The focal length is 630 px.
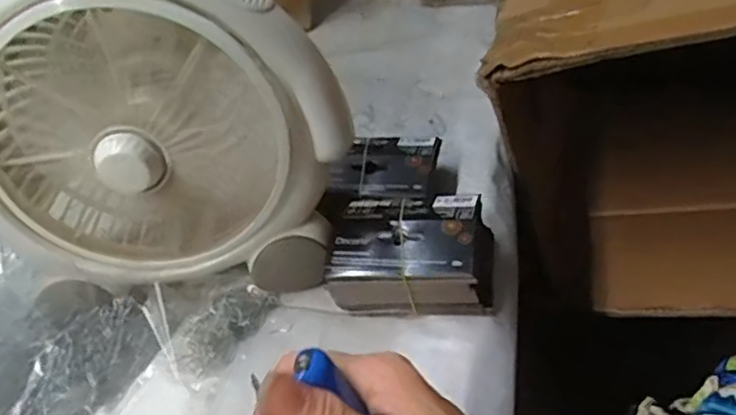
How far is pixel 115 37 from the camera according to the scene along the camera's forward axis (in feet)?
1.487

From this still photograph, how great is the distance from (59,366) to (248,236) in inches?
5.67

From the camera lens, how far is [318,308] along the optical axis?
449mm

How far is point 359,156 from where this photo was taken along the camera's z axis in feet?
1.649

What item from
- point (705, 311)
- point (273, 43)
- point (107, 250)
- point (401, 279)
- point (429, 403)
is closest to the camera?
point (429, 403)

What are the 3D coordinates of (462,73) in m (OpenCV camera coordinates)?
(0.096, -0.136, 0.638)

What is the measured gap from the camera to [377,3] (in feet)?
2.582

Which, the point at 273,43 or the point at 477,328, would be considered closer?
the point at 273,43

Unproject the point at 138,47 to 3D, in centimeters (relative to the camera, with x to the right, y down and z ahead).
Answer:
(-16.7, -11.6, 45.5)

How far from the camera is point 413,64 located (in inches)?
26.66

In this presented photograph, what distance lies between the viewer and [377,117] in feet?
2.031

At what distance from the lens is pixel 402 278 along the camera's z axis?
412 millimetres

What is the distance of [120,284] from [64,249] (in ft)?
0.142

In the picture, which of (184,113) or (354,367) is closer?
(354,367)

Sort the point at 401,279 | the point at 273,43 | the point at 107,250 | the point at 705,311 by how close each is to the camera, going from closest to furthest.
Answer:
the point at 273,43 → the point at 401,279 → the point at 107,250 → the point at 705,311

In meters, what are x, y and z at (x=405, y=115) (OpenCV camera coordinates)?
(0.037, -0.091, 0.618)

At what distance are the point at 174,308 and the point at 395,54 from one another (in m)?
0.383

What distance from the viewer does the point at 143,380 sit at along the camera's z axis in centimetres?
41.6

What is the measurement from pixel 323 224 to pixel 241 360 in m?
0.115

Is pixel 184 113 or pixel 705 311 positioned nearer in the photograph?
pixel 184 113

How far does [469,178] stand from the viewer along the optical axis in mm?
527

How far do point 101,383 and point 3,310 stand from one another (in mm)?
79

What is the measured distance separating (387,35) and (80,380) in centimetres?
49.3
